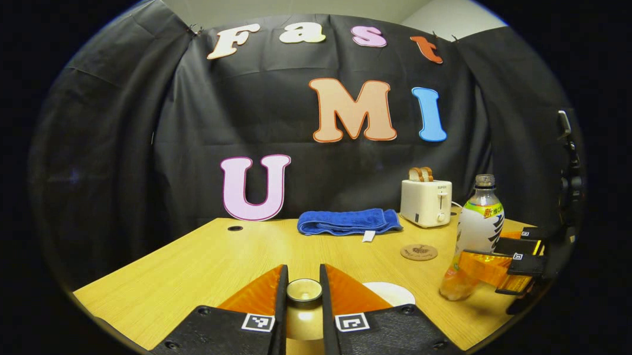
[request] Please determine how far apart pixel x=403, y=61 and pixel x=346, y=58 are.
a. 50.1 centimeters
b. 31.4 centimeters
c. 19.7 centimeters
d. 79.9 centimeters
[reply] b
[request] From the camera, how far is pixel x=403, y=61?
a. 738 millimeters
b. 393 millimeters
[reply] a
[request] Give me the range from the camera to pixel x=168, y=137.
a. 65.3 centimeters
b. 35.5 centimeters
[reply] a
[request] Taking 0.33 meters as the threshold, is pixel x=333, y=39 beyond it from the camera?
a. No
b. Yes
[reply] b
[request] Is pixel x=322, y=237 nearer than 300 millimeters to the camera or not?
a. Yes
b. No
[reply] b
